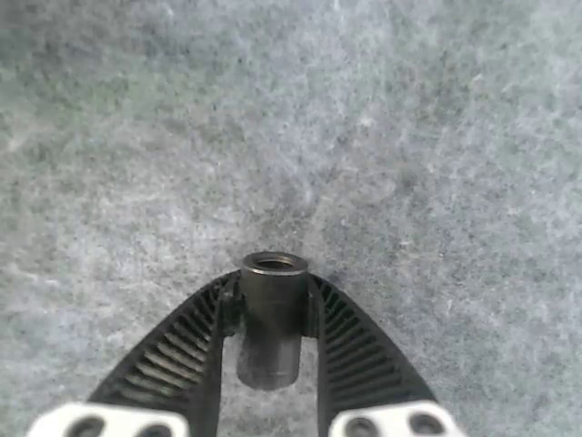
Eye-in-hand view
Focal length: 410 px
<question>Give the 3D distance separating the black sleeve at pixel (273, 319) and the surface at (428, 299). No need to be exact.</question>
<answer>Going straight from the black sleeve at pixel (273, 319) to the surface at (428, 299) covers 54mm.</answer>
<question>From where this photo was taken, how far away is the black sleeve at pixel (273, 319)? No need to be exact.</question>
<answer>Judging by eye, the black sleeve at pixel (273, 319) is 111mm from the camera.</answer>
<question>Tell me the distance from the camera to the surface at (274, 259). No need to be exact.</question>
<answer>The surface at (274, 259) appears at a camera distance of 120mm.</answer>
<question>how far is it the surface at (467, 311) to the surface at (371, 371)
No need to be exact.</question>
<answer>In the real scene, the surface at (467, 311) and the surface at (371, 371) are separated by 61mm, point to point.</answer>
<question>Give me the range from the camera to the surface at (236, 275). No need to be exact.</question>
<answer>The z-distance from the camera to the surface at (236, 275) is 126mm.</answer>
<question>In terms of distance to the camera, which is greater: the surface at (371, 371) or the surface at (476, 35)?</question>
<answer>Of the surface at (371, 371) and the surface at (476, 35), the camera is farther from the surface at (476, 35).</answer>
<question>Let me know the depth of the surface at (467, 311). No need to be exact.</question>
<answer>The surface at (467, 311) has a depth from the camera of 135mm.</answer>
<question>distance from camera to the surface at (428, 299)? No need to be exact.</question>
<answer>Judging by eye, the surface at (428, 299) is 134mm from the camera.</answer>
